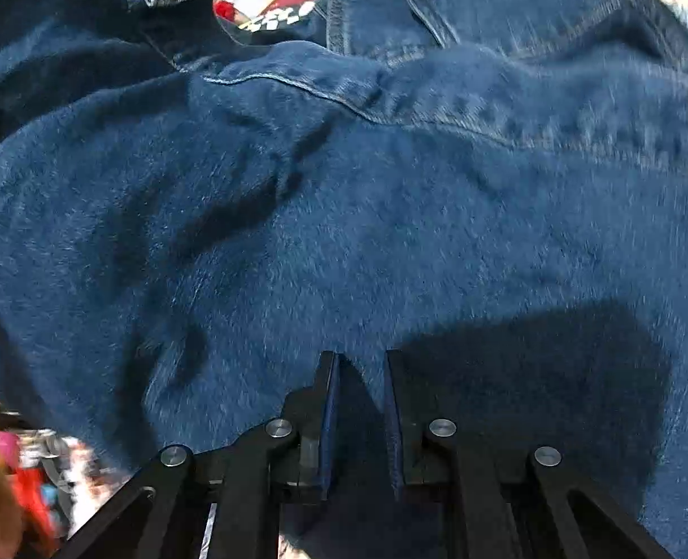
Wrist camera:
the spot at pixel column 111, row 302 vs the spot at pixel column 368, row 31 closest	spot at pixel column 111, row 302
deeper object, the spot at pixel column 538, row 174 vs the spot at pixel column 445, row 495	spot at pixel column 538, row 174
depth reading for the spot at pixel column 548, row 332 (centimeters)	9.1
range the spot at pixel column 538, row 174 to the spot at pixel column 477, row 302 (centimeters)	4.8
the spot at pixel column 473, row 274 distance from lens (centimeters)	10.6
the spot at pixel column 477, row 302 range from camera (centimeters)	10.3
